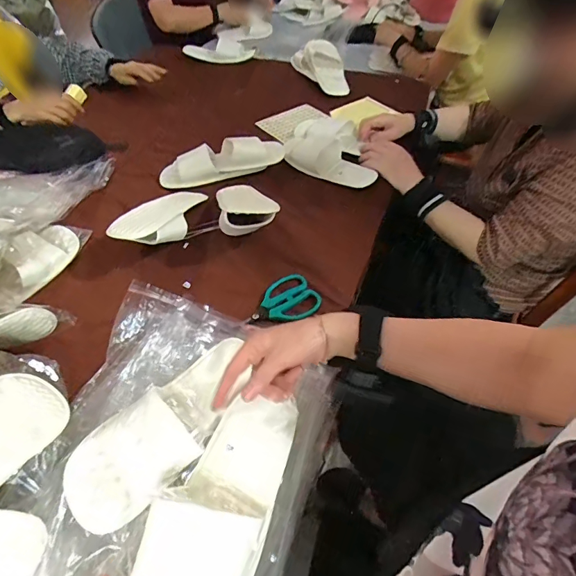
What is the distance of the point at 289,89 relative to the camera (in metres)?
1.23

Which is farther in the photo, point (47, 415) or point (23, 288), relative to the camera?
point (23, 288)

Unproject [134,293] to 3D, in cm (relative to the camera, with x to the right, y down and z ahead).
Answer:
(-22.3, 0.8, 58.4)

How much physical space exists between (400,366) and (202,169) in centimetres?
60.9

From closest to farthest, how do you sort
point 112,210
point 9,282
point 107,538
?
point 107,538 < point 9,282 < point 112,210

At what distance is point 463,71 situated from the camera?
1372 millimetres

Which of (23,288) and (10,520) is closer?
(10,520)

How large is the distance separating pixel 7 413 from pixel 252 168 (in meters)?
0.62

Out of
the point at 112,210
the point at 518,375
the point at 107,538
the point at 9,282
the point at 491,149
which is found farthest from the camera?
the point at 491,149

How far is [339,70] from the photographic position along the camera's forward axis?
1159 millimetres

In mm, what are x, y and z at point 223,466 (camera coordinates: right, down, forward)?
(-72, 201, 453)

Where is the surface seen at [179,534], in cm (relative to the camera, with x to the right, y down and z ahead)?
(-10.4, 23.7, 38.6)

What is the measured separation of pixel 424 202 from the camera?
32.62 inches

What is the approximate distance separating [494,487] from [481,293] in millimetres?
616

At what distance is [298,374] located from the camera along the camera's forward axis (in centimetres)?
45.3

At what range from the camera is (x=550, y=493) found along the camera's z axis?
0.24 meters

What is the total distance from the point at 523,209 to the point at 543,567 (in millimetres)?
641

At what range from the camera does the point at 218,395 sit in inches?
17.30

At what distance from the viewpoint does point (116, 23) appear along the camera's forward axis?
1.68 meters

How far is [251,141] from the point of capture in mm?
856

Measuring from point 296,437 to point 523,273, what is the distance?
0.64 metres

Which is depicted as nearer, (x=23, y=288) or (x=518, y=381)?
(x=518, y=381)

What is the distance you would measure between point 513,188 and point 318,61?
71.9 cm
